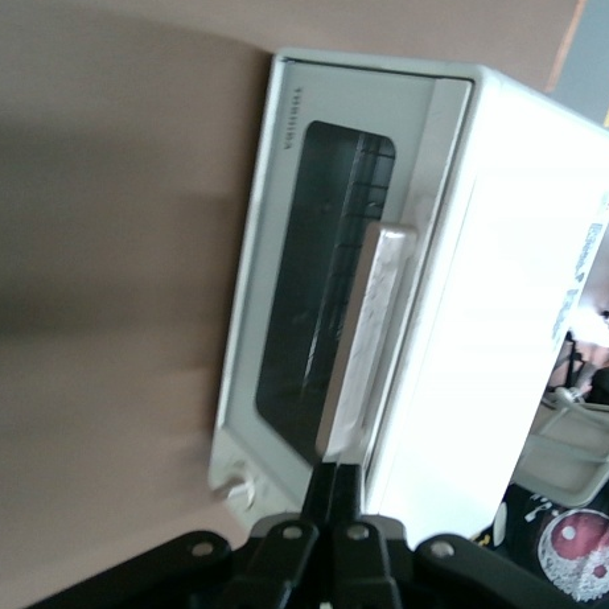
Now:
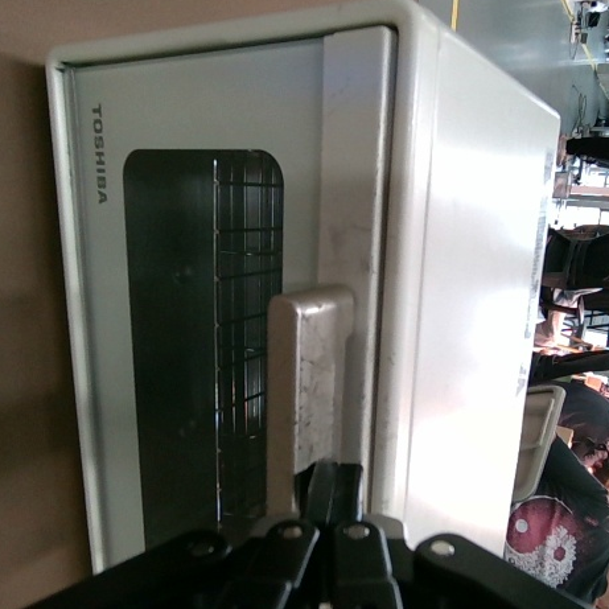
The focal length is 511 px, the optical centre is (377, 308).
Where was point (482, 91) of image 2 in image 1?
[538, 124]
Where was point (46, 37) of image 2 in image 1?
[277, 35]
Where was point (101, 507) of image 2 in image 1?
[236, 348]
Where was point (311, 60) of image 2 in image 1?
[426, 90]
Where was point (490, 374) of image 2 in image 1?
[515, 325]
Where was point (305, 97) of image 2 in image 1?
[418, 111]
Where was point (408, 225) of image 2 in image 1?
[457, 199]
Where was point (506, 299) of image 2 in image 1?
[542, 275]
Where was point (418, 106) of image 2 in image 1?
[477, 130]
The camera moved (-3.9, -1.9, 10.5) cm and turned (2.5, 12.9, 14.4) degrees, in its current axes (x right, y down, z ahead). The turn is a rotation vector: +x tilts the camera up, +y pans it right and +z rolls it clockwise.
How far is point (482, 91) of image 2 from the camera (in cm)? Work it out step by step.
In image 1: (538, 124)
Lens distortion: small
With the camera's turn undone = (538, 124) rotated by (-2.5, -12.9, -14.4) degrees = (373, 136)
Parallax in x = 373 − 482 = -109 px
Pixels from centre = 373 − 377 = -4 px
Depth = (focal length × move right − pixels from centre × move ahead) / parallax = (511 × (-3.9) − (-4) × 10.5) / (-109) = (-1992.9 − (-42)) / (-109) = -1950.9 / (-109) = 17.9 cm
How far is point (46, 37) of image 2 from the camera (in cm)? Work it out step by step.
In image 1: (277, 35)
Lens distortion: small
With the camera's turn undone = (277, 35) rotated by (-2.5, -12.9, -14.4) degrees = (86, 91)
Parallax in y = 91 − 37 = 54 px
Pixels from centre = 91 − 308 = -217 px
Depth = (focal length × move down − pixels from centre × move ahead) / parallax = (511 × (-1.9) − (-217) × 10.5) / 54 = (-970.9 − (-2278.5)) / 54 = 1307.6 / 54 = 24.2 cm
